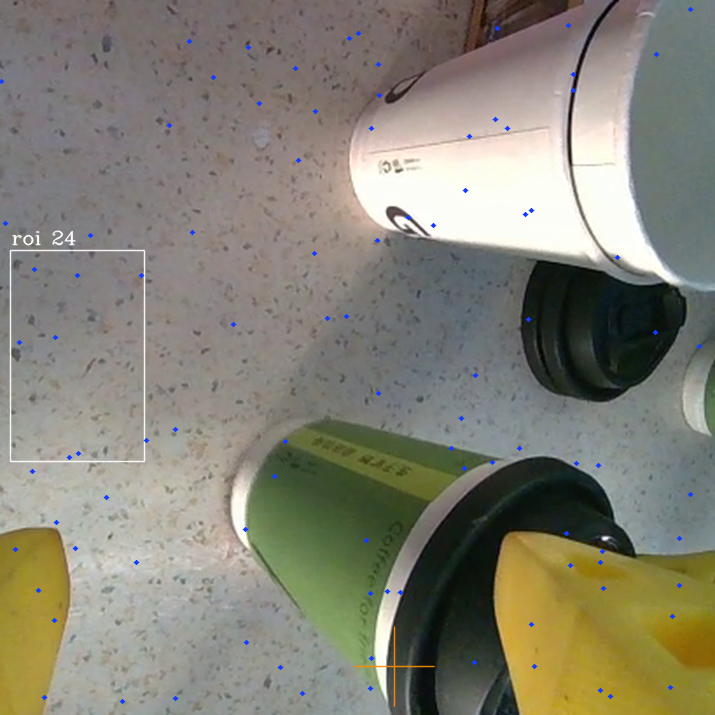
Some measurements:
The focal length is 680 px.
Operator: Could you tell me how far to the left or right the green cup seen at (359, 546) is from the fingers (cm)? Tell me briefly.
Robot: Should be 2.2 cm right.
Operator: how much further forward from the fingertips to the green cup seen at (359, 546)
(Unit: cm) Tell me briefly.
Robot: 7.4 cm or so.
